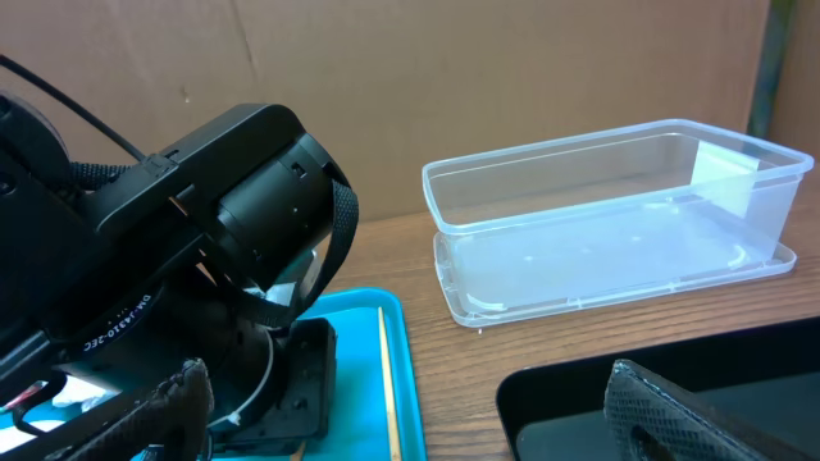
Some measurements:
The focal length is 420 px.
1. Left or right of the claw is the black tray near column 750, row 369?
The black tray near column 750, row 369? right.
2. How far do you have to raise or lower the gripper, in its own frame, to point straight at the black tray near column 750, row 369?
Shift 12.9 cm down.
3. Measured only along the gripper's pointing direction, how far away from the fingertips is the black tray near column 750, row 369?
Approx. 14.1 cm.
